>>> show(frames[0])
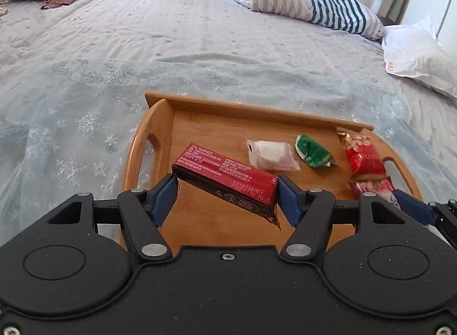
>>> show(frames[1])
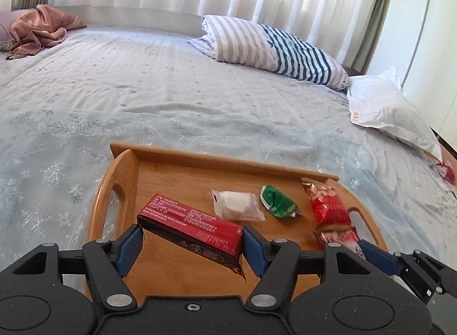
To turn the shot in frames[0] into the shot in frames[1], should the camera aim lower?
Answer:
no
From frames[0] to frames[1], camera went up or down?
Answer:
up
